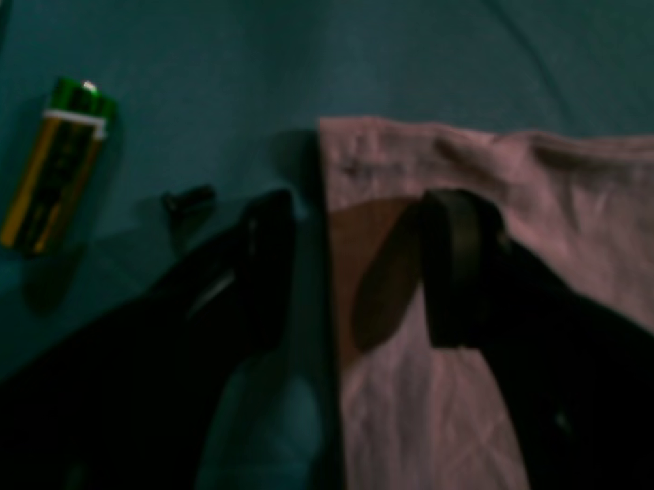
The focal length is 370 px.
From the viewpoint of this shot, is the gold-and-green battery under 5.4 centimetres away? No
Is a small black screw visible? Yes
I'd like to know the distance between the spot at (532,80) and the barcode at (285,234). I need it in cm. There isn't a barcode in this view.
